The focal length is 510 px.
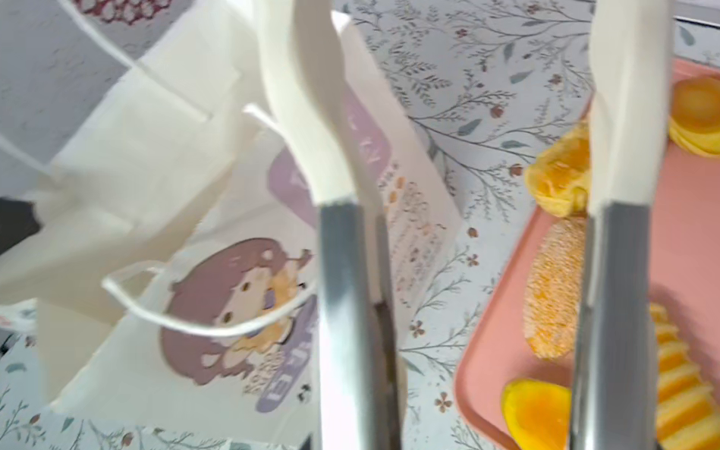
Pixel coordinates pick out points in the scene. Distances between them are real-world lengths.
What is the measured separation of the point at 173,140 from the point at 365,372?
320 mm

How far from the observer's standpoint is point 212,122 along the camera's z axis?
0.372 metres

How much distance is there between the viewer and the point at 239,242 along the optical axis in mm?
283

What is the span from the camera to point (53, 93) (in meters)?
0.679

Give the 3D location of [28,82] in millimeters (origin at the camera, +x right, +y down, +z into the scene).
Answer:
(-360, -158, 658)

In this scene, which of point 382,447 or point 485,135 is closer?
point 382,447

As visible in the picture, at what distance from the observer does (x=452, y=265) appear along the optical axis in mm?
490

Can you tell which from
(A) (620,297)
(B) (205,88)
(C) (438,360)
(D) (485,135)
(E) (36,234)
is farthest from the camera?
(D) (485,135)

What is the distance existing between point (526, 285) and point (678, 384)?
0.470ft

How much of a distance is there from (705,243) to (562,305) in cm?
14.2

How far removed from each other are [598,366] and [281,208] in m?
0.243

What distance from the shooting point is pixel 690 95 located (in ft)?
1.303

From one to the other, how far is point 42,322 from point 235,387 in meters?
0.097

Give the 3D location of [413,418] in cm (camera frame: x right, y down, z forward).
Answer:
(5.0, 14.8, 45.7)

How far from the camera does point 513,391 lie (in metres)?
0.389

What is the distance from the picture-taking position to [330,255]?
0.250ft

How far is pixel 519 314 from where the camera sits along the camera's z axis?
0.439 metres

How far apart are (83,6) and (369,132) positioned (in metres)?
0.501

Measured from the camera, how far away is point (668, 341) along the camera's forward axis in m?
0.346

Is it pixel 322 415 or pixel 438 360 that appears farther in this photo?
pixel 438 360

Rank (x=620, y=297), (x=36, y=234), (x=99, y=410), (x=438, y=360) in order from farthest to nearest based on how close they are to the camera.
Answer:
(x=438, y=360)
(x=36, y=234)
(x=99, y=410)
(x=620, y=297)

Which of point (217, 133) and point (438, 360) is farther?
point (438, 360)

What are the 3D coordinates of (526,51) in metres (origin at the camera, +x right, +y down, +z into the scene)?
(0.192, -0.188, 0.546)
